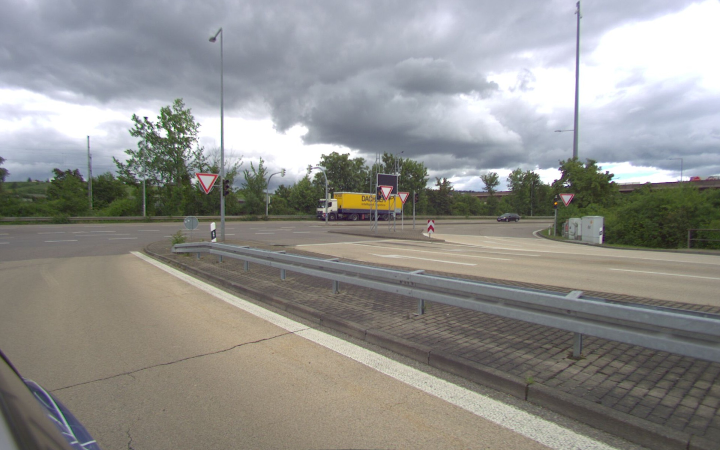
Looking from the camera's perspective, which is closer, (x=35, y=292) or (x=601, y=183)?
(x=35, y=292)

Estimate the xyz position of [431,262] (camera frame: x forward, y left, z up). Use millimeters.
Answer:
(11937, -2448, -1211)

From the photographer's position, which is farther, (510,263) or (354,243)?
(354,243)

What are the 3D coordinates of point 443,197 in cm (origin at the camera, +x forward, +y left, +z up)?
(7111, -1693, 479)

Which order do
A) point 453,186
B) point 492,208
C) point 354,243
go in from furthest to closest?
point 492,208
point 453,186
point 354,243

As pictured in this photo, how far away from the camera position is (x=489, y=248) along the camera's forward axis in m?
16.8

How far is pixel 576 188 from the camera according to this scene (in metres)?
33.9

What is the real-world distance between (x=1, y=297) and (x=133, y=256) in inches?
270

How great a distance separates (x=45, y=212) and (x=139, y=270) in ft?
124

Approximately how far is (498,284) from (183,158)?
4758 cm

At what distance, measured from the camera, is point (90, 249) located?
16546 mm

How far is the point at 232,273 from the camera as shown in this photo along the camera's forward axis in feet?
30.5

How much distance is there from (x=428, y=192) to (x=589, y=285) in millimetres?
63541

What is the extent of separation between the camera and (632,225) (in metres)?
23.0

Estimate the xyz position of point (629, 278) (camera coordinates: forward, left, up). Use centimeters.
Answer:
(828, -607, -118)

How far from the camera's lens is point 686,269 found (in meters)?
9.59

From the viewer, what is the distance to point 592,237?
25.5m

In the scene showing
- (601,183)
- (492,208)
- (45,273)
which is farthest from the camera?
(492,208)

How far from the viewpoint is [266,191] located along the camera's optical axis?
5129 centimetres

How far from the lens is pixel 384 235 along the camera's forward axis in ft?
85.1

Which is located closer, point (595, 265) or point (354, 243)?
point (595, 265)

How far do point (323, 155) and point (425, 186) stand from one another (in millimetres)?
21055

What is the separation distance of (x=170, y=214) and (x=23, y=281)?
3894 cm
